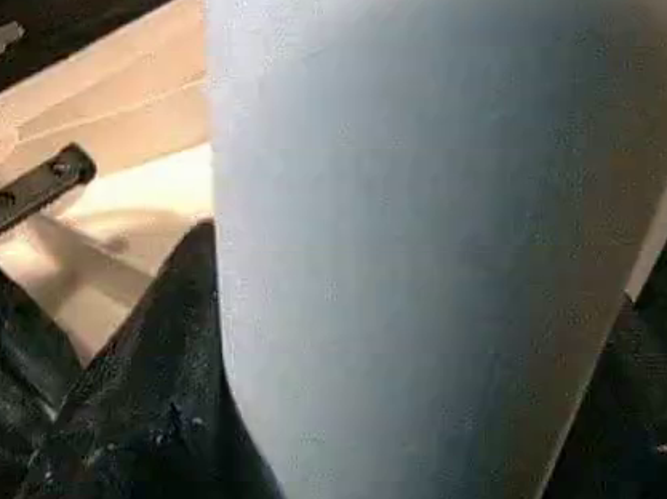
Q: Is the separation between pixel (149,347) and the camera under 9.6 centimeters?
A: yes
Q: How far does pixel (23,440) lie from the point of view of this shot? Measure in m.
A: The depth is 0.217 meters.
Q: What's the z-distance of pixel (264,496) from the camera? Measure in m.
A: Around 0.074 meters.
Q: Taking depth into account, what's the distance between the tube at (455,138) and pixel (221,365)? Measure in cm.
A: Approximately 4.1 centimeters.
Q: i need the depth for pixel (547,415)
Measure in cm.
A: It's 6.5 centimeters away.
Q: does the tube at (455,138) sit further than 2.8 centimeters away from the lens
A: yes
